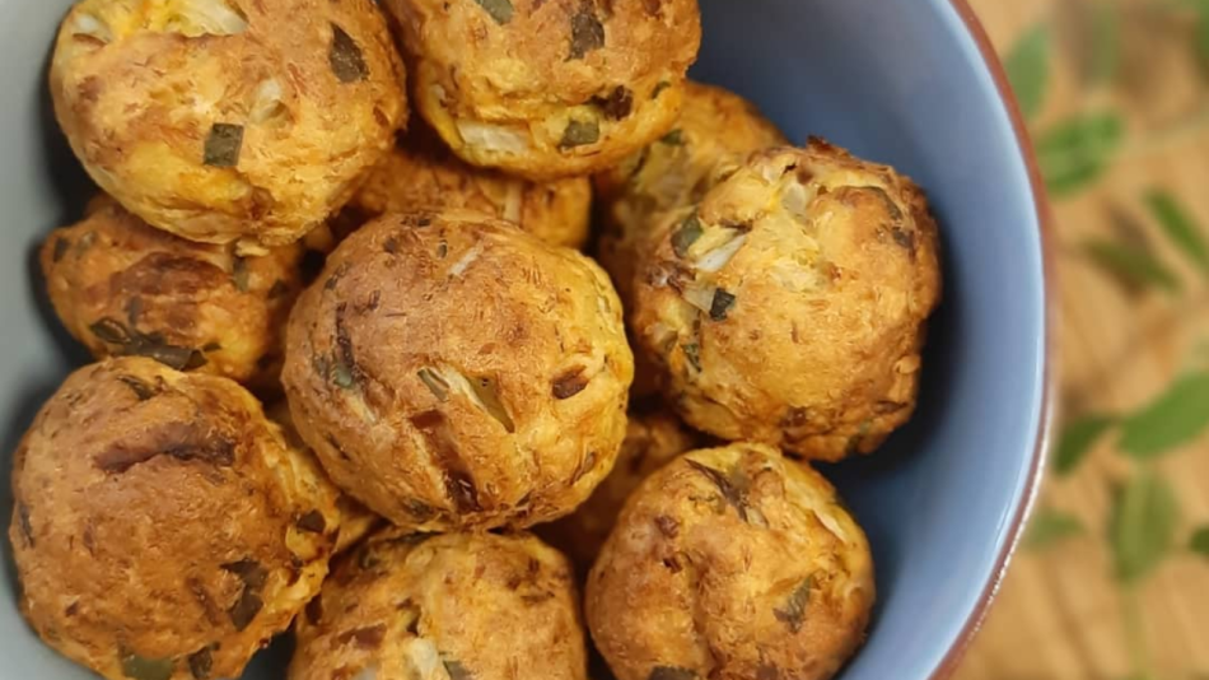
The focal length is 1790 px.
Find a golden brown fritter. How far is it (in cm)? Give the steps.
Position in the image: (458, 372)
Edge pixels: (290, 318), (624, 425)
Apparent size = √((624 - 290)² + (425 - 318)²) = 351 px
Physical size ≈ 4.2 cm
Depth = focal length × physical size / apparent size = 1790 × 4.2 / 351 = 21.4 cm
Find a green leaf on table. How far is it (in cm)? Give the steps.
Position in the image: (1142, 525)
Edge pixels: (1129, 582), (1153, 471)
Apparent size = √((1153 - 1129)² + (582 - 471)²) = 114 px
Physical size ≈ 2.1 cm
Depth = focal length × physical size / apparent size = 1790 × 2.1 / 114 = 33.0 cm
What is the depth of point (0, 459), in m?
0.225
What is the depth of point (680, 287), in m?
0.230
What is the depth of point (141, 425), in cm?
21.4
